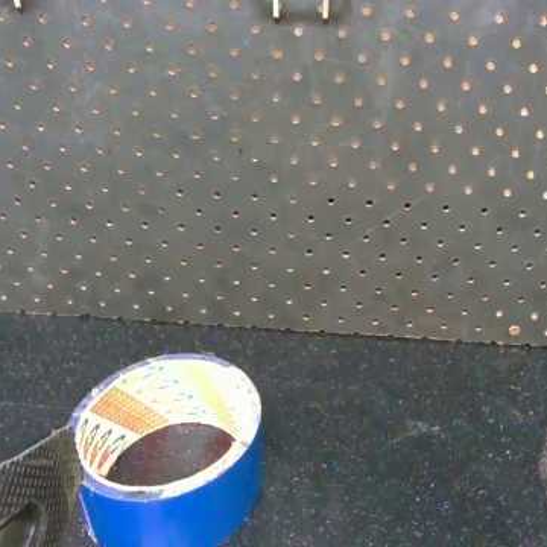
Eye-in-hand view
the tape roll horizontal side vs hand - Left.
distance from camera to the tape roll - 28.1 cm.
